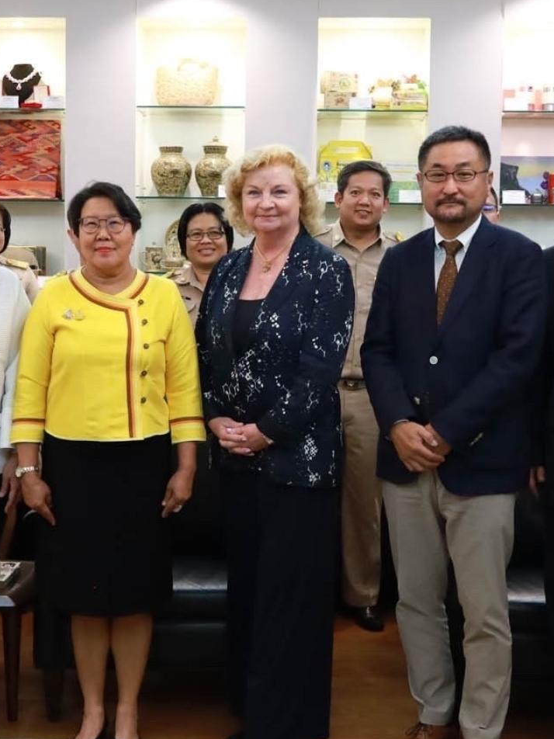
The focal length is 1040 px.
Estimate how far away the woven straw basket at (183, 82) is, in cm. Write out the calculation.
Edges: (153, 84), (219, 84)
Physical span ≈ 35.1 cm
Apparent span = 219 − 153 = 66 px
Depth = focal length × physical span ÷ apparent span = 1040 × 35.1 ÷ 66 = 553.1 cm
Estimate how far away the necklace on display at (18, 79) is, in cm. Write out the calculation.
Edges: (8, 82), (34, 67)
Physical span ≈ 16.2 cm
Apparent span = √((34 − 8)² + (82 − 67)²) = 30 px
Depth = focal length × physical span ÷ apparent span = 1040 × 16.2 ÷ 30 = 561.6 cm
